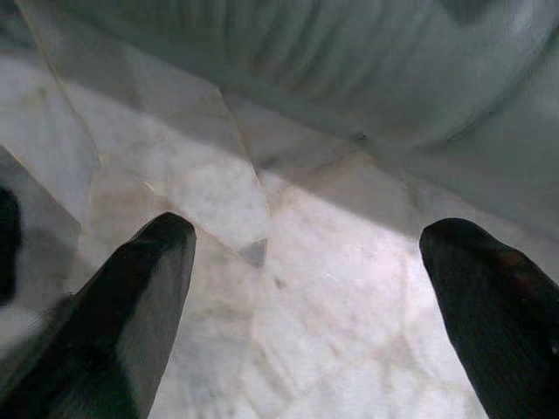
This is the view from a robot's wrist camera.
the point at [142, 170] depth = 0.609m.
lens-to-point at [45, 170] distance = 0.589m.
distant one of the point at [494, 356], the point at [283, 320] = The point at [283, 320].
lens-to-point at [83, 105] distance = 0.598m.
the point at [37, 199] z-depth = 0.587m.
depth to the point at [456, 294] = 0.086m.
